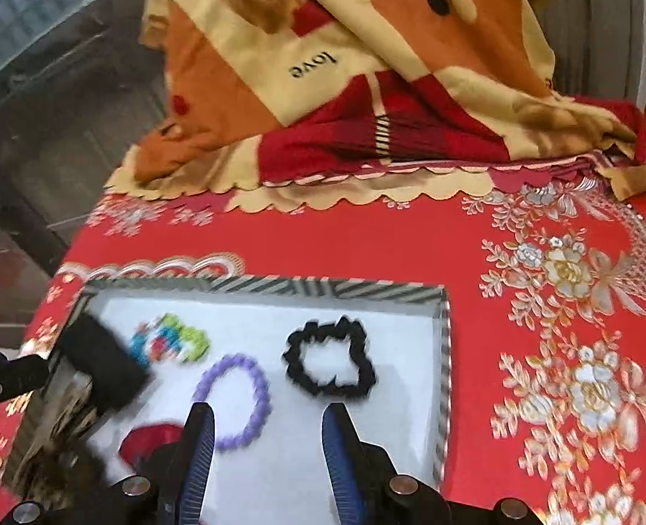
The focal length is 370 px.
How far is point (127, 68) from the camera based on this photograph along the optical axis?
0.583m

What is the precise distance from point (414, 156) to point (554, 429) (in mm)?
291

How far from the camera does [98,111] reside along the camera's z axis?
2.162ft

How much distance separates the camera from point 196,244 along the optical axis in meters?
0.376

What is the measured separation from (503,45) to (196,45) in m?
0.376

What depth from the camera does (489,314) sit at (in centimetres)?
26.5

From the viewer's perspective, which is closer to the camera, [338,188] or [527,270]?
[527,270]

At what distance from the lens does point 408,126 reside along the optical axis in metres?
0.397

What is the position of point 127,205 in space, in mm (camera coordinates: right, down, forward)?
(-264, -87, 462)

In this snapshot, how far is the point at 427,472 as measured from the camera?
0.643 ft

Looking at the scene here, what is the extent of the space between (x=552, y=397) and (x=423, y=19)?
414mm

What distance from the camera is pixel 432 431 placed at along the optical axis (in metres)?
0.212

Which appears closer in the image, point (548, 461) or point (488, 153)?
point (548, 461)

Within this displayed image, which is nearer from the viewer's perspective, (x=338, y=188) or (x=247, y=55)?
(x=338, y=188)

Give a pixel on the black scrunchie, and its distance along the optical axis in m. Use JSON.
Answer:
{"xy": [329, 355], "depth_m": 0.261}

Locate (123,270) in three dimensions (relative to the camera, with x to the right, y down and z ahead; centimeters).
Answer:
(-22.2, 0.4, 37.7)

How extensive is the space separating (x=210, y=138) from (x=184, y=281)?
228 mm

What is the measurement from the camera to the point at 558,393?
214 millimetres

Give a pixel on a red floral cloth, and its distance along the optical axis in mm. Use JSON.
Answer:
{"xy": [580, 375], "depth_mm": 217}
